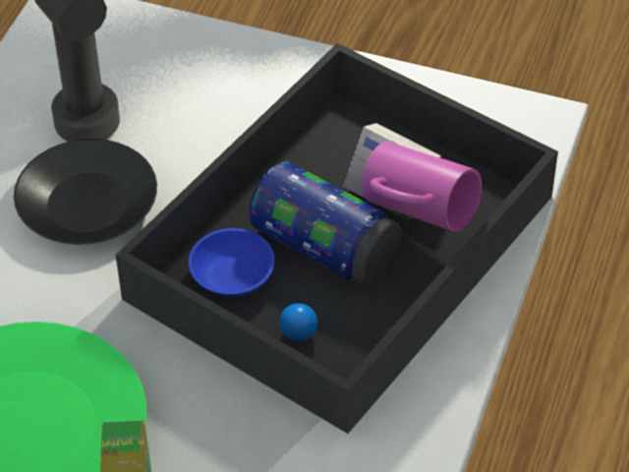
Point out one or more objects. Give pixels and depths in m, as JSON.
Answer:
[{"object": "ball", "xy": [298, 323], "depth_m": 1.853}, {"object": "mug", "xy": [422, 186], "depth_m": 1.870}]

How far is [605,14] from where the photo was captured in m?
3.417

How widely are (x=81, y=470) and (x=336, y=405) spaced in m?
0.263

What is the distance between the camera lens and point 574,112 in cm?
210.6

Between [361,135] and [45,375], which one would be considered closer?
[45,375]

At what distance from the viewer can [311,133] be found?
2.082 metres

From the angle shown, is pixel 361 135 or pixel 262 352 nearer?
pixel 262 352

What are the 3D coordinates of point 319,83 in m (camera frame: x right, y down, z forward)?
(0.006, -0.177, 2.066)

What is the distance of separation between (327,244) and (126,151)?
294 millimetres

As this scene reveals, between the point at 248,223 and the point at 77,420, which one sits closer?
the point at 77,420

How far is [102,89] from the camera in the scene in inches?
82.17

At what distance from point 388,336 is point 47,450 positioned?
362mm

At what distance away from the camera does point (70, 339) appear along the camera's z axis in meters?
1.869

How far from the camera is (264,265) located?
1936mm

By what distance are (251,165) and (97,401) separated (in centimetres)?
34.6

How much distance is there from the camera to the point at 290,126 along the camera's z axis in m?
2.053

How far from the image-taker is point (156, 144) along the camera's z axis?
207.7 centimetres

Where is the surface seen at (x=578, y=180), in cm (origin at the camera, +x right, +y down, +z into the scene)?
(46.4, -9.8, 313.4)
